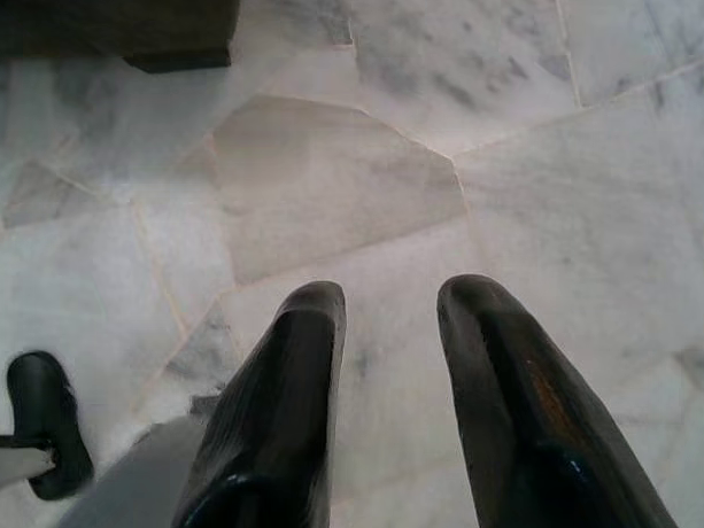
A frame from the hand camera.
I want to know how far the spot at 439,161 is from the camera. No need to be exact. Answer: 0.68 m
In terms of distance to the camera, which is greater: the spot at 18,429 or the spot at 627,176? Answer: The spot at 627,176
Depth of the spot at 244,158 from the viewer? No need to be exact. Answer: 0.65 m
